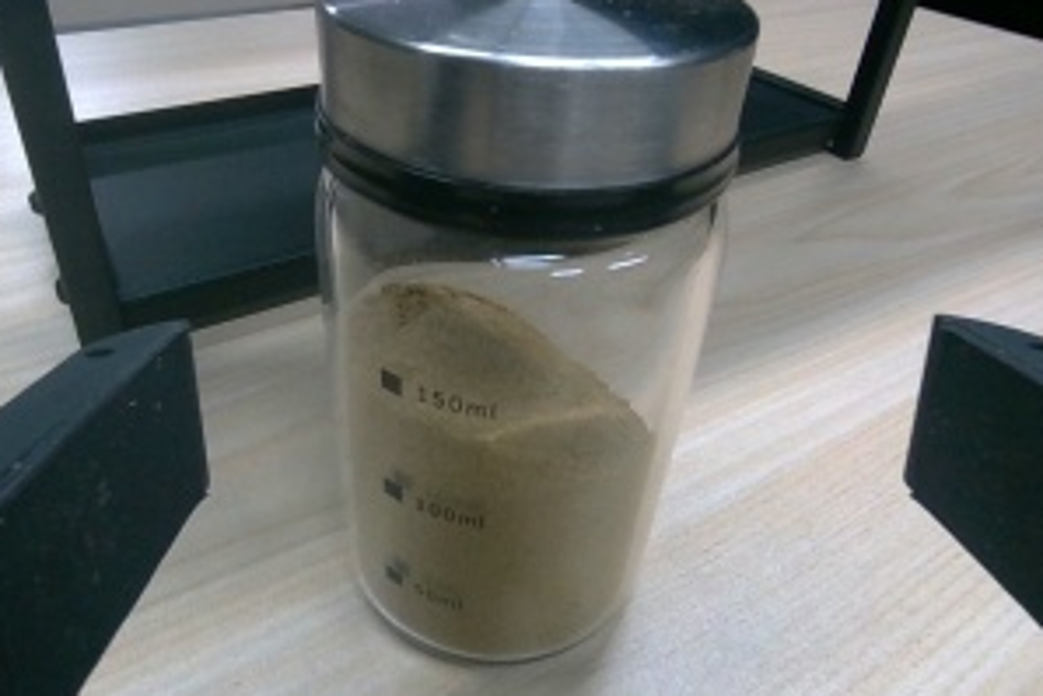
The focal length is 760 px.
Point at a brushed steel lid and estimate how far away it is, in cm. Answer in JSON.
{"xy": [537, 71], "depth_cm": 10.6}
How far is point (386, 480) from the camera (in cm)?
15.3
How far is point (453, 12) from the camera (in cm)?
11.5
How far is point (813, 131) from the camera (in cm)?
41.2
